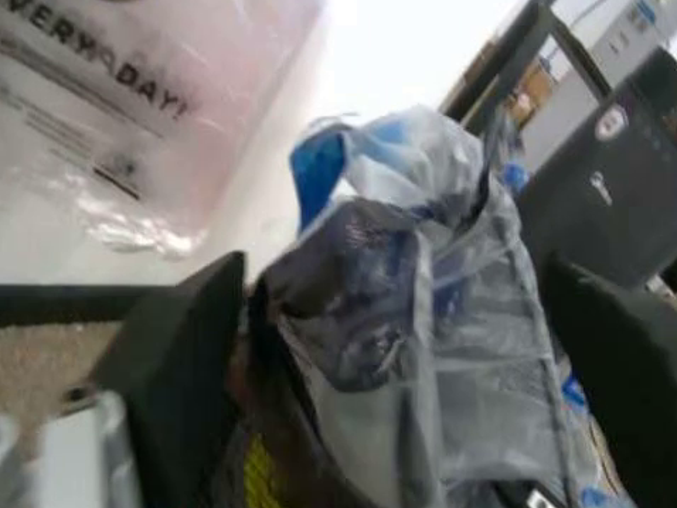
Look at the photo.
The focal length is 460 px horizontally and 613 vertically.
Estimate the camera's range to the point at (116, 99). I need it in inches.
13.9 in
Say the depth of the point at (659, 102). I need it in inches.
25.0 in
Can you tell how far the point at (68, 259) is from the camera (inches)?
19.7 in
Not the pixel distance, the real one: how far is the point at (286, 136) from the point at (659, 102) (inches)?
20.5 in
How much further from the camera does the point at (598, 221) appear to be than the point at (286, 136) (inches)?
4.6 in
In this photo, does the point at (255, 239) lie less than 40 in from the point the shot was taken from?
yes
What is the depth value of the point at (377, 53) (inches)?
21.3 in
